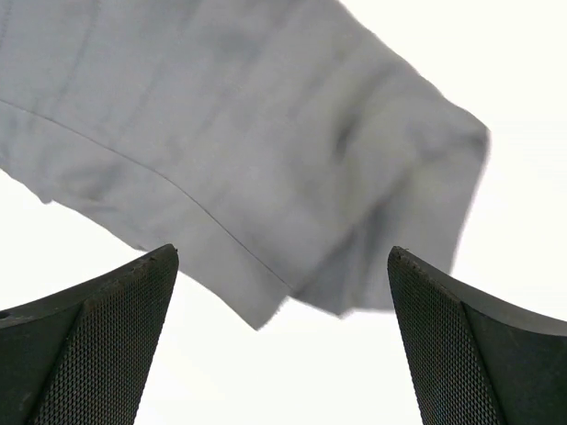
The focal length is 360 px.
camera distance: point (398,307) less than point (303,311)? Return a boolean.
True

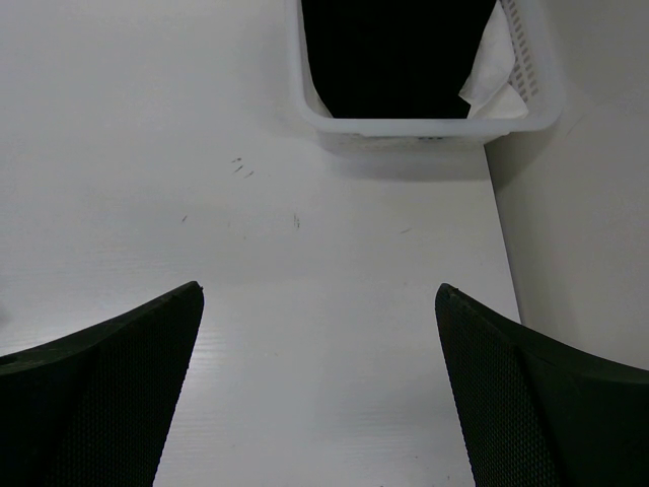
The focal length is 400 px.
camera distance: point (424,350) less than point (247,25)? Return a boolean.
True

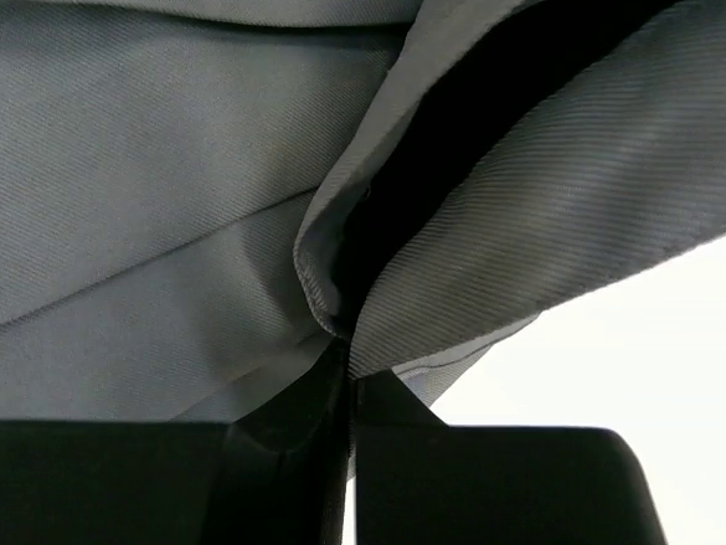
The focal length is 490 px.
camera distance: point (233,196) less than point (695,539)? Return a boolean.
True

